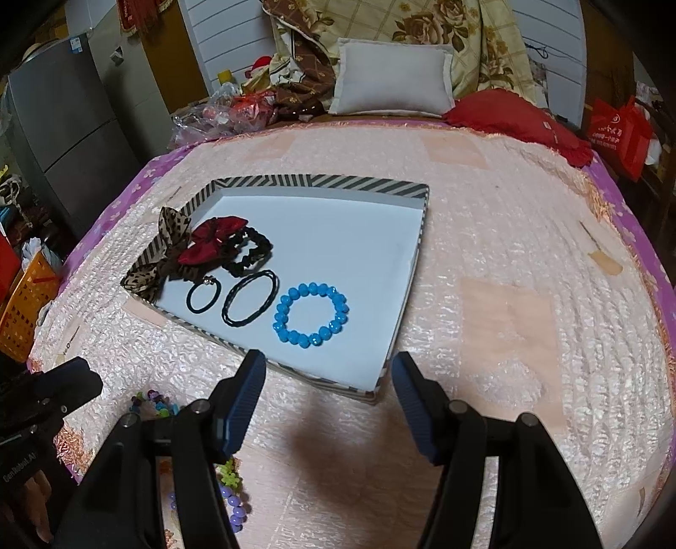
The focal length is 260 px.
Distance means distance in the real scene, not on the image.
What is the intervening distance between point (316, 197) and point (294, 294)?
15.8cm

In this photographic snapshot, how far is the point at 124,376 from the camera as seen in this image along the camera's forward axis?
213 mm

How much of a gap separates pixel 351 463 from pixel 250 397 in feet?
0.335

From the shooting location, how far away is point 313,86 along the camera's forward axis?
67.5 cm

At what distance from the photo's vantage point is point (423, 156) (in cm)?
36.8

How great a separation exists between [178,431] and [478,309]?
0.222 metres

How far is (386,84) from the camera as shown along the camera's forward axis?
0.612 meters

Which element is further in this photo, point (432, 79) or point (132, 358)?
point (432, 79)

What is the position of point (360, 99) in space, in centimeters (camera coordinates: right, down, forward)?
(10.7, -60.3, 65.9)

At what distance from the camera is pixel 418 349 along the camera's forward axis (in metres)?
0.185

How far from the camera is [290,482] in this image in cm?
14.0

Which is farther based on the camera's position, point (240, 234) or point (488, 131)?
point (488, 131)

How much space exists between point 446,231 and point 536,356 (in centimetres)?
16.1

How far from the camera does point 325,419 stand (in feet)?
0.547

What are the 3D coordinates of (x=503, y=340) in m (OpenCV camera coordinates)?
(0.144, 0.042, 0.172)

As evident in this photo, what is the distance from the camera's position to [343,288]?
9.07 inches

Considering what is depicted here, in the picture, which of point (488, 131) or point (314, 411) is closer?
point (314, 411)
